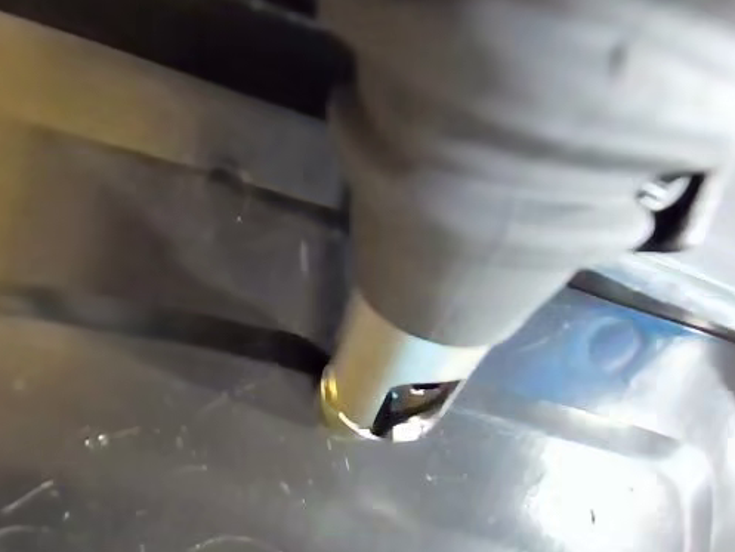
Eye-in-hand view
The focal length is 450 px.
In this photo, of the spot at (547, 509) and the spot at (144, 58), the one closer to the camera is the spot at (144, 58).
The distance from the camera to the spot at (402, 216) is 7.8 cm.
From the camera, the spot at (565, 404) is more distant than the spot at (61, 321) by 3.7 cm.
